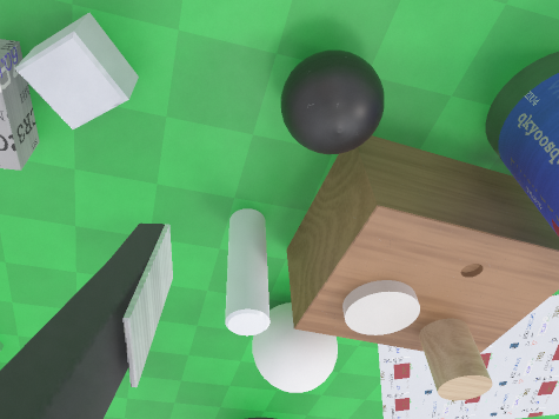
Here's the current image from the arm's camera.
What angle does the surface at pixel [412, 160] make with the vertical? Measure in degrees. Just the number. 0
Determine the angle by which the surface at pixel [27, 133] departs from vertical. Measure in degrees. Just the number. 0
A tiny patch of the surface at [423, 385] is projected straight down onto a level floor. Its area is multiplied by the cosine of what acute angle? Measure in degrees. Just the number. 0
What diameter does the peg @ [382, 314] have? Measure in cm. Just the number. 4
